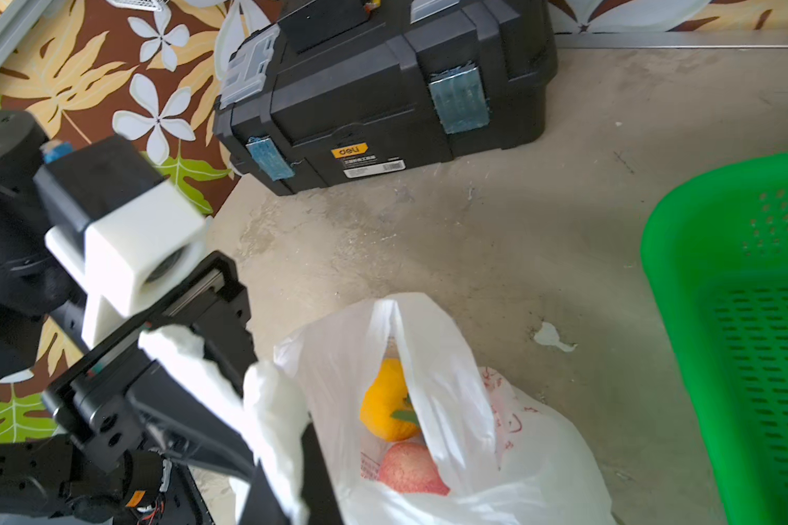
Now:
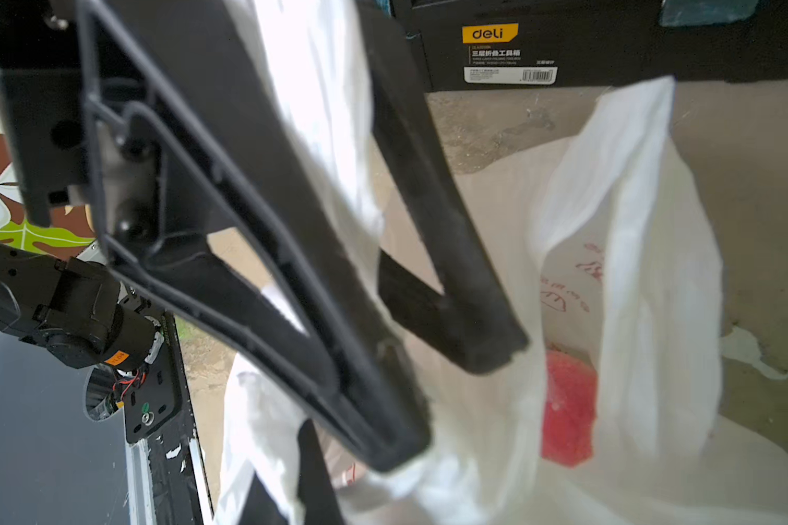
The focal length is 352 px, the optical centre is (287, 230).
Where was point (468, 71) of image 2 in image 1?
[347, 171]
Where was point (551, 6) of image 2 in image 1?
[379, 132]
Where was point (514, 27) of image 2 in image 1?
[363, 145]
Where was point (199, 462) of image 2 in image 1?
out of view
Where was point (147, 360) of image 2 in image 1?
[162, 489]
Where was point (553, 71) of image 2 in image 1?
[401, 162]
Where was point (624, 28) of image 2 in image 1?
[428, 136]
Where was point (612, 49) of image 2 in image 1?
[428, 145]
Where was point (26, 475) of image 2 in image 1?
out of view
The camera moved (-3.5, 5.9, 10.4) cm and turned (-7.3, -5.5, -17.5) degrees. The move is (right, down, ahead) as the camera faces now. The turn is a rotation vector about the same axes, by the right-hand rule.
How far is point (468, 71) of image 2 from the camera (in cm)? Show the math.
Same point in image 1: (347, 171)
Lens distortion: small, but non-square pixels can throw off triangulation
Depth by eye ≈ 39.0 cm
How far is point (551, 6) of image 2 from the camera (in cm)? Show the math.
Same point in image 1: (379, 132)
Lens distortion: small, but non-square pixels can throw off triangulation
Depth by eye ≈ 29.9 cm
